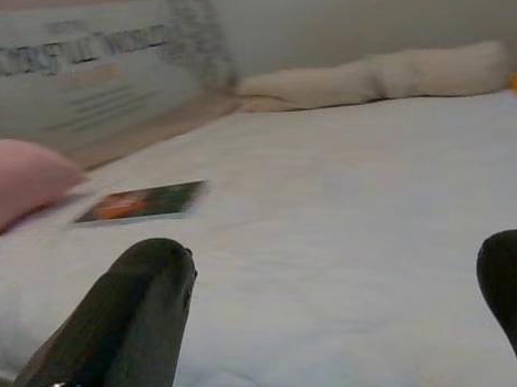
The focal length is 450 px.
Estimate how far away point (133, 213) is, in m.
0.745
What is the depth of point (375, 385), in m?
0.360
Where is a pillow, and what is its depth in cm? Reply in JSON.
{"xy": [38, 173], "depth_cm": 80.2}
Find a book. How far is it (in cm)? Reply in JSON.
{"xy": [168, 200], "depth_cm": 78.2}
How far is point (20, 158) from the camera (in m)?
0.792
